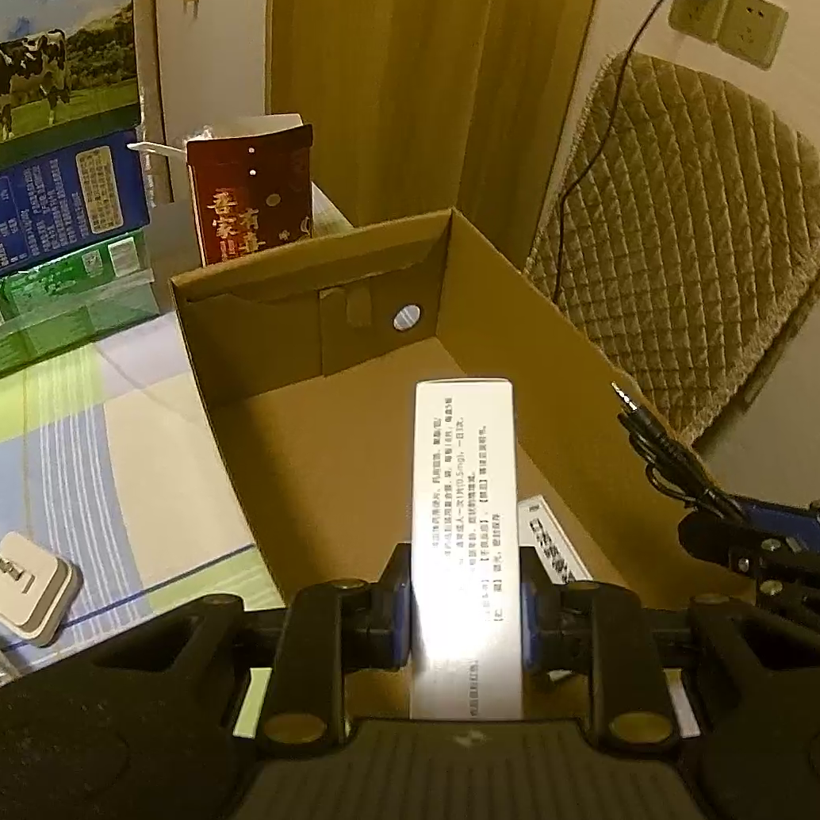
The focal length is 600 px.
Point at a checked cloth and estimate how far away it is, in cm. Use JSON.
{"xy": [84, 450], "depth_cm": 36.0}
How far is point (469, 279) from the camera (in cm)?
41.7
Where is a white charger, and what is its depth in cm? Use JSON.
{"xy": [24, 585], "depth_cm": 26.3}
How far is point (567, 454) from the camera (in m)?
0.39
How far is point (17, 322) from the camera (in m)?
0.35
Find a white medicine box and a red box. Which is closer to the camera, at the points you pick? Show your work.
White medicine box: pixel (465, 514), depth ≈ 13.4 cm
Red box: pixel (250, 197), depth ≈ 40.7 cm
Comparison: 13.4 < 40.7
Closer: white medicine box
